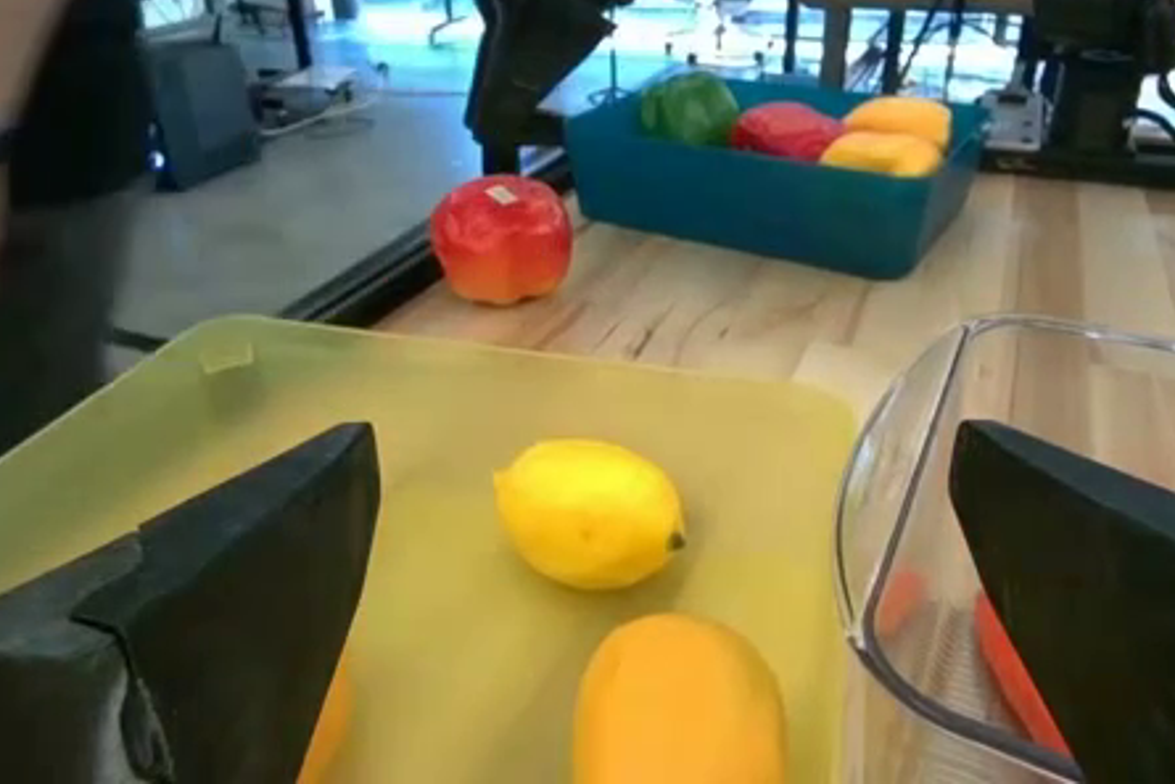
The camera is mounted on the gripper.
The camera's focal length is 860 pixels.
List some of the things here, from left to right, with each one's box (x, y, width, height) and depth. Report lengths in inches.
black computer tower: [145, 40, 116, 150]; 132.7 in
red apple: [430, 177, 143, 129]; 18.2 in
yellow lemon: [494, 438, 190, 151]; 10.8 in
teal plastic bin: [565, 82, 423, 198]; 19.7 in
orange mango: [573, 612, 214, 172]; 7.7 in
green avocado: [639, 71, 103, 74]; 23.9 in

